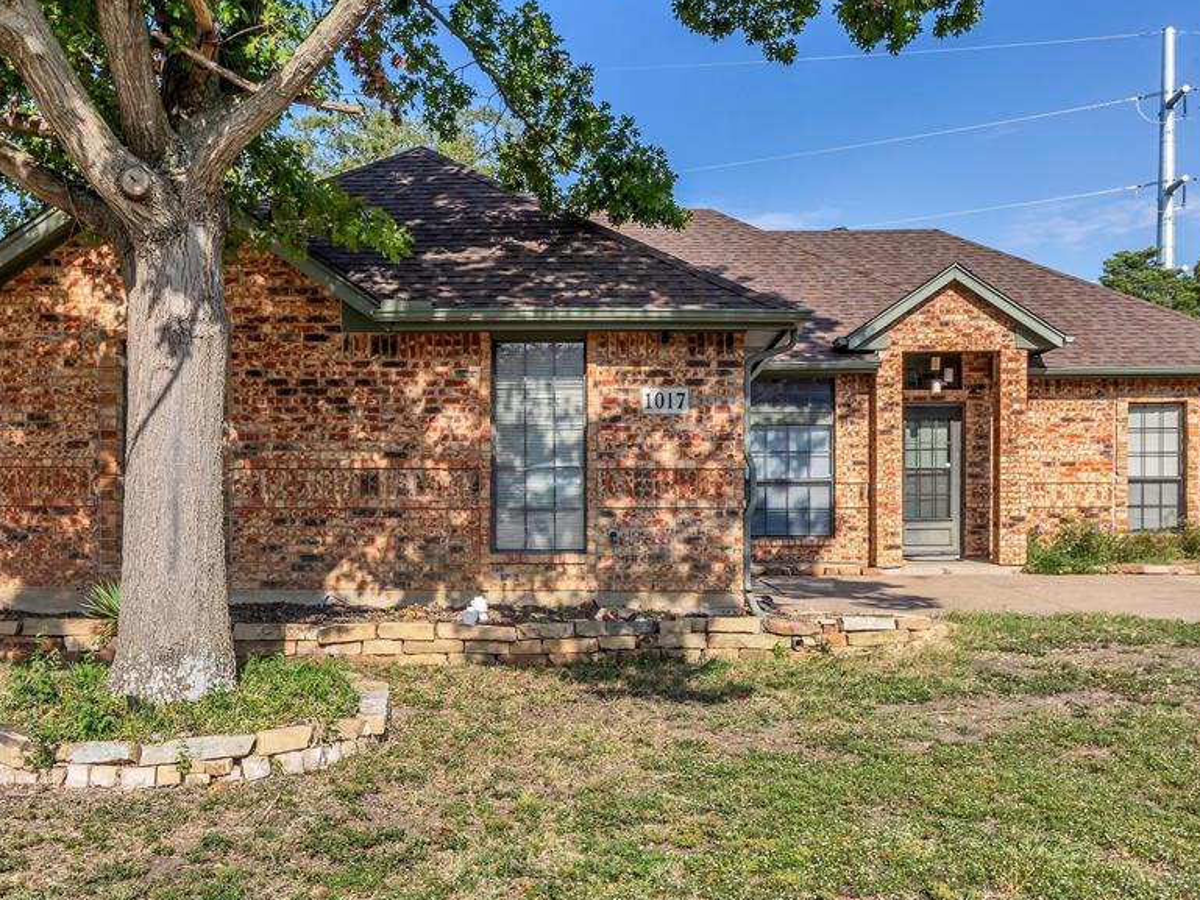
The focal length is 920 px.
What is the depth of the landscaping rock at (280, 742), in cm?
528.5
